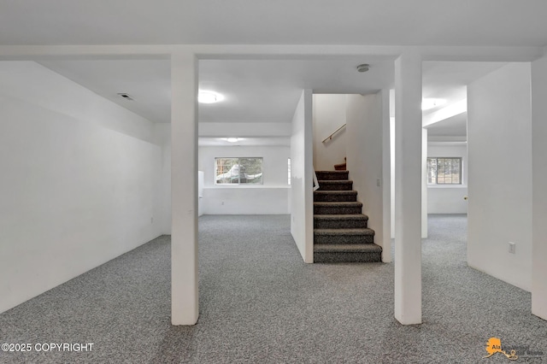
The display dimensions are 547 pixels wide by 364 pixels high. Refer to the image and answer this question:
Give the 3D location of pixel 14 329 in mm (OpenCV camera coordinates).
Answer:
(-1929, 1097, 1956)

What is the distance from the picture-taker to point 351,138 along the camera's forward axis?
473 centimetres

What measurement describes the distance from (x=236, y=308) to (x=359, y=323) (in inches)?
39.7

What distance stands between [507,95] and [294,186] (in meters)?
2.97

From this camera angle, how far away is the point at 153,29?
1808 millimetres

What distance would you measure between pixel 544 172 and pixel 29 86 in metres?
4.59

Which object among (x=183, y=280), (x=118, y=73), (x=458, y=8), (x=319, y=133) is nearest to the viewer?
(x=458, y=8)

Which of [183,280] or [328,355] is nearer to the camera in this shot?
[328,355]

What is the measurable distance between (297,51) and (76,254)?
10.7ft

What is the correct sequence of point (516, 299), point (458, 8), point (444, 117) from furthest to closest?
point (444, 117) > point (516, 299) > point (458, 8)

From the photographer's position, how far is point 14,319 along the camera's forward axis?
2098 mm

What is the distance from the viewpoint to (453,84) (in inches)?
130

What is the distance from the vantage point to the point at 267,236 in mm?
5203

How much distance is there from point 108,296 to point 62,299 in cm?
39

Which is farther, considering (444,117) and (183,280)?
(444,117)

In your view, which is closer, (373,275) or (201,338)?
(201,338)

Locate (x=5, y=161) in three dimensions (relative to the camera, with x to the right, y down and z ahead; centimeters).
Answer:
(-230, -18, 226)

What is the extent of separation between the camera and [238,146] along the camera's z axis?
873 centimetres

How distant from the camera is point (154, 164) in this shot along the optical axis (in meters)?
5.08

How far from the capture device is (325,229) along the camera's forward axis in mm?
3951

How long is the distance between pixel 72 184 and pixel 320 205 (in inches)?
130

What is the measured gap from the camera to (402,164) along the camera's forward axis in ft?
6.62

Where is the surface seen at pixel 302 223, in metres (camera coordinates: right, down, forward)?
(0.41, 0.58, 3.70)
